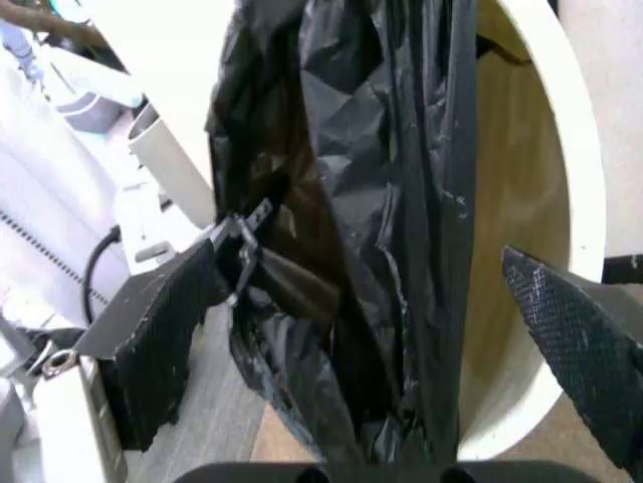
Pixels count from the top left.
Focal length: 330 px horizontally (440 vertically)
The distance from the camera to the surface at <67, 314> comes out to 113 cm.
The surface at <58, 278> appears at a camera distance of 106 cm.
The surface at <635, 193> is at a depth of 50 cm.
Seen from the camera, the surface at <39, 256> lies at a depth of 101 cm.
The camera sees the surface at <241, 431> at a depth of 87 cm.
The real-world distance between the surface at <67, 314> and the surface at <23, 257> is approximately 20 cm.
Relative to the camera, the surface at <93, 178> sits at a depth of 111 cm.
